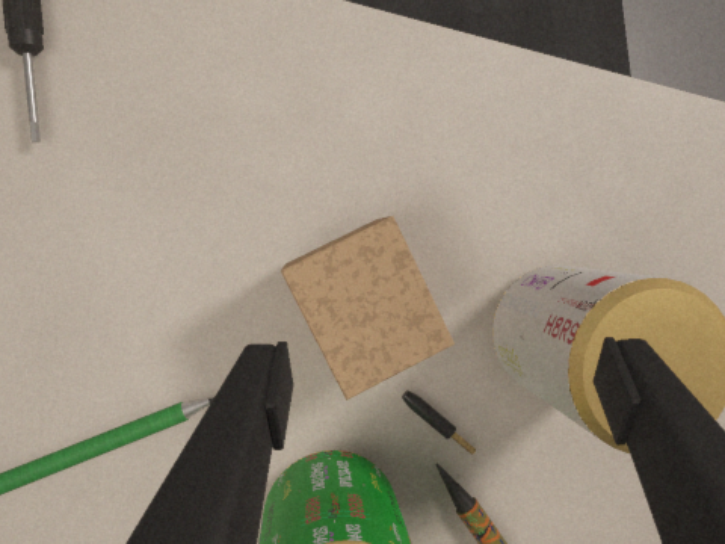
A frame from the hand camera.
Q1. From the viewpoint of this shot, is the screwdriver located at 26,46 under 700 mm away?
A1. Yes

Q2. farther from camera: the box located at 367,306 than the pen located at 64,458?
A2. No

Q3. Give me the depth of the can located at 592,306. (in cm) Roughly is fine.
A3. Around 24 cm

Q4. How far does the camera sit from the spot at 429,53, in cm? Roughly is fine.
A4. Around 33 cm

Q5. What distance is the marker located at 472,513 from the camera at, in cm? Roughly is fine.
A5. Around 34 cm

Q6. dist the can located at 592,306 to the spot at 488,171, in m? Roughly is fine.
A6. Around 0.12 m

